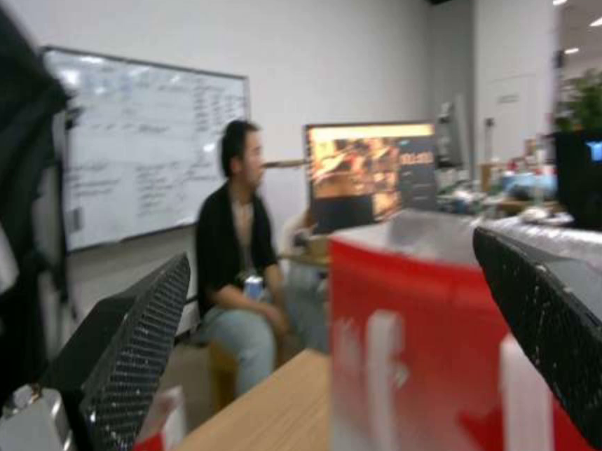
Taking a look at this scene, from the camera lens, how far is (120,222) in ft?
7.271

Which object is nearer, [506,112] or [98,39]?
[98,39]

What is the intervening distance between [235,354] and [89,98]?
1.509m

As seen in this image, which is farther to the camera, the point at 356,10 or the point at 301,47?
the point at 356,10

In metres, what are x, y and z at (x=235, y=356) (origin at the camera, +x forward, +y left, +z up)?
(1.597, 0.305, -0.463)

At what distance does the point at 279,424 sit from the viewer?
62.0cm

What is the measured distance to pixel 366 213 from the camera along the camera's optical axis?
1.514 metres

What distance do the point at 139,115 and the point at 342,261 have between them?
2.327 meters

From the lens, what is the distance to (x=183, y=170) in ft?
8.350

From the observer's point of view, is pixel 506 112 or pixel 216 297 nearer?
pixel 216 297

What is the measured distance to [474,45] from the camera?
204.58 inches

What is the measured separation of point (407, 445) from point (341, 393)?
0.079 meters

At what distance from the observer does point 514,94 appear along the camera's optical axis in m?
4.905

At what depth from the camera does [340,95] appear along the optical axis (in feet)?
13.396

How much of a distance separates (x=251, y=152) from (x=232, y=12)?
1.664 m

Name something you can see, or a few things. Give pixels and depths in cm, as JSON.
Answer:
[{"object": "whiteboard", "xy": [146, 143], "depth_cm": 232.9}]

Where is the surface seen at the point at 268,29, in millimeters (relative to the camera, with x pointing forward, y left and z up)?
(3198, 311, 1390)

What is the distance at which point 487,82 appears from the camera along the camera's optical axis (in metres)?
5.144
